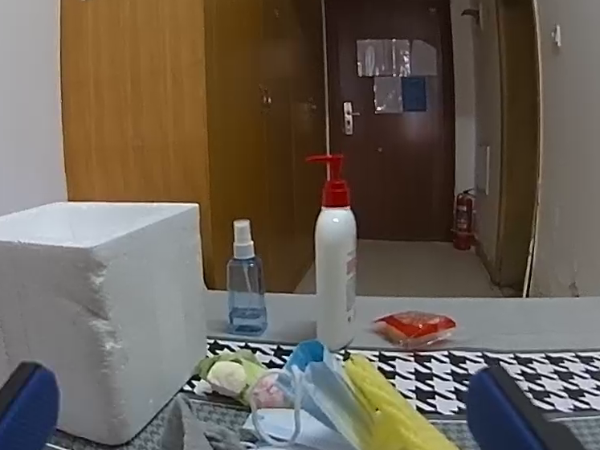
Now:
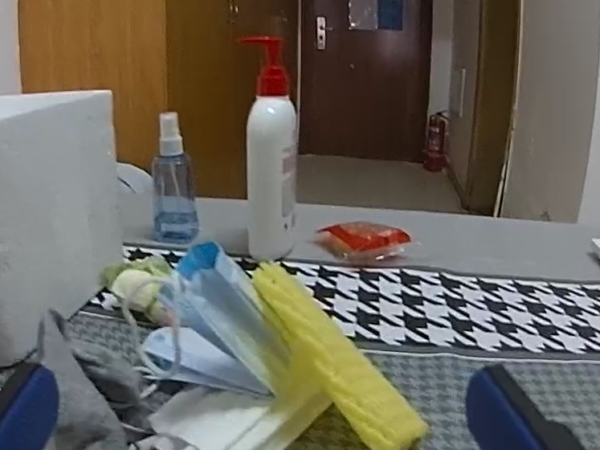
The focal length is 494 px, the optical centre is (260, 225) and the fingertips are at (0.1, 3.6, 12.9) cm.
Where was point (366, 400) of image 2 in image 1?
out of view
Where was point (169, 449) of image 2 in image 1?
out of view
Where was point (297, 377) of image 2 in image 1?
[380, 443]
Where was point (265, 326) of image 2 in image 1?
[356, 404]
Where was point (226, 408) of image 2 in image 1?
out of view
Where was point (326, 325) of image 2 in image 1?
[401, 400]
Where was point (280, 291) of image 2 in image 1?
[367, 375]
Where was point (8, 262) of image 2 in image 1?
[127, 356]
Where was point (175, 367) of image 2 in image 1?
[287, 441]
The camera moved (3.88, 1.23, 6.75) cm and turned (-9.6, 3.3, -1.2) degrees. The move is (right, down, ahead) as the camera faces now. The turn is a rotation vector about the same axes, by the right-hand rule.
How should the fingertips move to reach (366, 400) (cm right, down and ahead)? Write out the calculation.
In image 1: out of view, so can't triangulate
Depth by eye: about 21.2 cm
Right of the camera: about 4.8 cm
Down from the camera: about 8.0 cm
From the fingertips = (right, down, depth) - fingertips = (4.8, 8.0, 21.2) - (0.1, 3.6, 12.9) = (4.7, 4.4, 8.3) cm
Between the fingers? no
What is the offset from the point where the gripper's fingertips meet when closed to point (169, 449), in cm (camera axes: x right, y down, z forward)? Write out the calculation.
In image 1: out of view, so can't triangulate
Depth by eye: about 22.3 cm
Right of the camera: about -4.5 cm
Down from the camera: about 11.1 cm
From the fingertips = (right, down, depth) - fingertips = (-4.5, 11.1, 22.3) - (0.1, 3.6, 12.9) = (-4.6, 7.5, 9.4) cm
Between the fingers? no
